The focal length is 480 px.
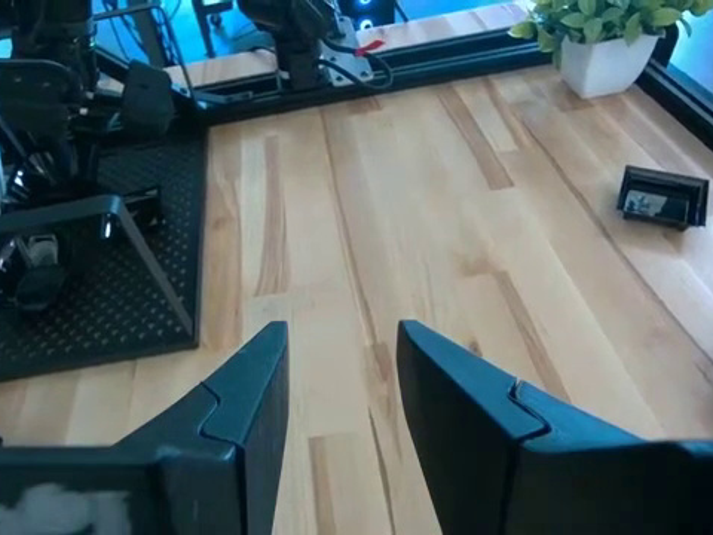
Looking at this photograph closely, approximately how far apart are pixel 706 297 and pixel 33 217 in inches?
17.97

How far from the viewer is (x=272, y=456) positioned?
0.264 feet

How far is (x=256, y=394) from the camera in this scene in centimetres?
7.0

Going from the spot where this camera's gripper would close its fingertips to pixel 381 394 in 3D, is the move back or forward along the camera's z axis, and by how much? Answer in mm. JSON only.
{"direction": "forward", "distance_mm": 231}

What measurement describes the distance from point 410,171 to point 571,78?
213mm

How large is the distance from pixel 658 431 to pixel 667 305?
10.2 centimetres

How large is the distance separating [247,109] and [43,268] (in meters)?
0.295

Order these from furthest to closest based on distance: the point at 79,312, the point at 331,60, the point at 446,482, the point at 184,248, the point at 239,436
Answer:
the point at 331,60
the point at 184,248
the point at 79,312
the point at 446,482
the point at 239,436

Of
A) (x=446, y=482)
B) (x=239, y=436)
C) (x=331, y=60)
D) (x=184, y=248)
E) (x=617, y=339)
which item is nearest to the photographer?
(x=239, y=436)

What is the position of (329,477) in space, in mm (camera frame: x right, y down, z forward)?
(-18, 133, 306)

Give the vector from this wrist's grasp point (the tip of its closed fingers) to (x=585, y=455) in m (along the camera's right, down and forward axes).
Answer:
(0.023, 0.001, -0.060)

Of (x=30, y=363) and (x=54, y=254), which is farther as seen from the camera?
(x=54, y=254)

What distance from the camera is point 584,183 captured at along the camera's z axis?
466 mm

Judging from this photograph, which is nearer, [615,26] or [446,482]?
[446,482]

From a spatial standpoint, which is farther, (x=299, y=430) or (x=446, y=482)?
(x=299, y=430)

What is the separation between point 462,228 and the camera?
0.441m

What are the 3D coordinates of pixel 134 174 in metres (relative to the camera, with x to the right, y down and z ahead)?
(-0.255, -0.106, 0.529)

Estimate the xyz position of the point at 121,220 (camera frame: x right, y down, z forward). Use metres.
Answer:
(-0.137, -0.027, 0.268)

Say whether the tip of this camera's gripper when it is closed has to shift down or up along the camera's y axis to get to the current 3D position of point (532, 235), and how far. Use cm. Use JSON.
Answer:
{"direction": "up", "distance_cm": 4.5}

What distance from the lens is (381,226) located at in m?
0.448

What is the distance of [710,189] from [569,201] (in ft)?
0.381

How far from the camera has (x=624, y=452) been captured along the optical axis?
45 mm

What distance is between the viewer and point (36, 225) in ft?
0.848

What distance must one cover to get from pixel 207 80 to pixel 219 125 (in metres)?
0.107

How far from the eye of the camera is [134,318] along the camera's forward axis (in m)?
0.396

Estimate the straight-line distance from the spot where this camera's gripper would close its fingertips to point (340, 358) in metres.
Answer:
0.257

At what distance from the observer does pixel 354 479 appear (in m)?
0.305
